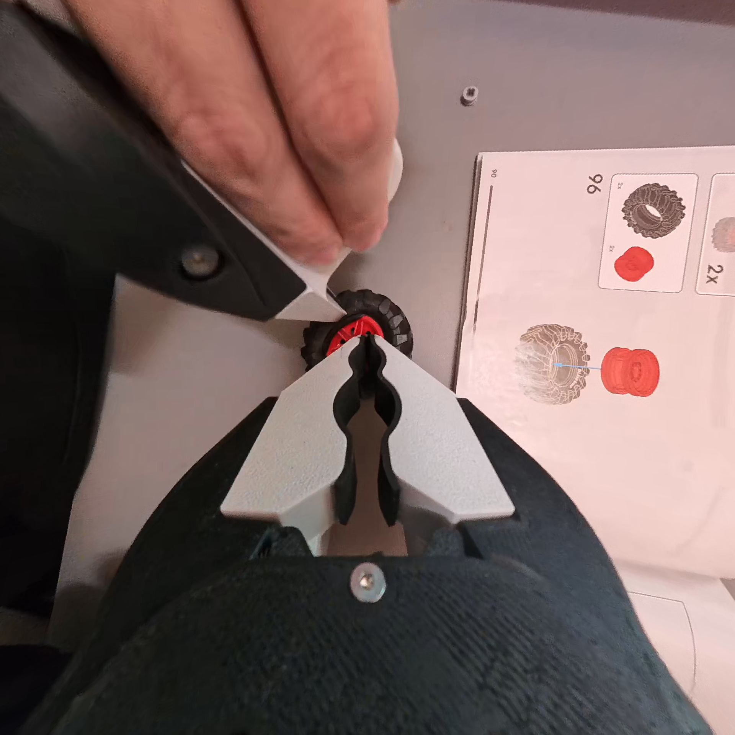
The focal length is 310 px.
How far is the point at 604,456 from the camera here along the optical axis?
0.146 m

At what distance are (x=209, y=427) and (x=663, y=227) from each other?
26.4 centimetres

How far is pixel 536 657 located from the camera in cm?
4.2

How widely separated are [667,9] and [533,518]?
0.781 ft

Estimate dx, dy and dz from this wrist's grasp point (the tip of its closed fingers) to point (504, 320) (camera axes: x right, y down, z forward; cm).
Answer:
(6.9, -1.0, 0.3)

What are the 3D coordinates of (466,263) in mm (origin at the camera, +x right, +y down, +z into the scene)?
(53, -55, 163)

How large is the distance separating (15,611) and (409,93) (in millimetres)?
414

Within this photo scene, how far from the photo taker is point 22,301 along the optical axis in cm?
15.8

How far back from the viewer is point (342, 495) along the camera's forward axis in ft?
0.237

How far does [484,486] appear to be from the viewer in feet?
0.226

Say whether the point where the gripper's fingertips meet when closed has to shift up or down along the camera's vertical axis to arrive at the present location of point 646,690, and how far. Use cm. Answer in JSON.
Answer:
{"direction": "down", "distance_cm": 5.8}

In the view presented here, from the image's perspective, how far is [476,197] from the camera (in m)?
0.160

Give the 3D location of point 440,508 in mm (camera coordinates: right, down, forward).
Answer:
(15, 30, 65)

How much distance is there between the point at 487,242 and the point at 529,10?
0.384 feet

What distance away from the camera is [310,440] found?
8.0cm

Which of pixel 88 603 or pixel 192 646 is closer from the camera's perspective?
pixel 192 646

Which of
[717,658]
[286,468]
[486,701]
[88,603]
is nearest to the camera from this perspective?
[486,701]

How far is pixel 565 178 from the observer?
15.1cm

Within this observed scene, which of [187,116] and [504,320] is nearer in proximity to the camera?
[187,116]

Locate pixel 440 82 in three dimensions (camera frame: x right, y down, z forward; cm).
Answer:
(3.9, -15.1, 16.4)

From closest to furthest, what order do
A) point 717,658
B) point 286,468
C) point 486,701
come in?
1. point 486,701
2. point 286,468
3. point 717,658

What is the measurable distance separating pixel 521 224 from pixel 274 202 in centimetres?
13.9

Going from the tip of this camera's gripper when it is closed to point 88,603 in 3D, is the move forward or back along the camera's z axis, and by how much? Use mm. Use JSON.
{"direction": "forward", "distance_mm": 61}

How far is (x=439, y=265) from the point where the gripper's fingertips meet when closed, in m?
0.058

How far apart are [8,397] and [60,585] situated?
6.15 inches

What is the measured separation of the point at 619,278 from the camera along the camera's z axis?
147 mm

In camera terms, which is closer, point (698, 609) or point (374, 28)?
point (374, 28)
